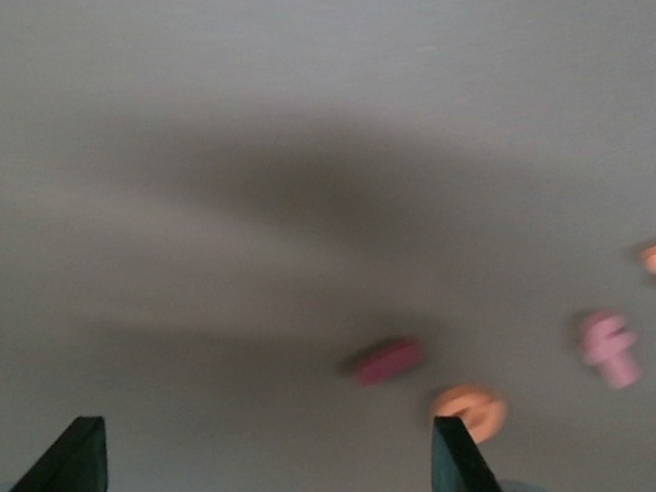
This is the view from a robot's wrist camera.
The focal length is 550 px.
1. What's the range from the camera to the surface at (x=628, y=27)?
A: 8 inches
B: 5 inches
A: 8 inches
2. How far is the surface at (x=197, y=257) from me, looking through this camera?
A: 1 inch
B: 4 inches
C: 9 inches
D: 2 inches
C: 9 inches
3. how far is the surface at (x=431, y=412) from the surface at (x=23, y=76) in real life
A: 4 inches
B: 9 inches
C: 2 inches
B: 9 inches
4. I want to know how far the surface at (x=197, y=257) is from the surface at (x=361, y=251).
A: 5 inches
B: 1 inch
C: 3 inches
C: 3 inches
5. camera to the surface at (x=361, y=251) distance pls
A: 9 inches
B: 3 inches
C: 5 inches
A: 9 inches
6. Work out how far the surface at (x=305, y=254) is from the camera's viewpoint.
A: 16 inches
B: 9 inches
B: 9 inches
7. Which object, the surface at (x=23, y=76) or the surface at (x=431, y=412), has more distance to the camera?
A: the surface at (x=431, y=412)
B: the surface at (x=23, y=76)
A: the surface at (x=431, y=412)
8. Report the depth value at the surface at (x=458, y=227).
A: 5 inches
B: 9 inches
B: 9 inches
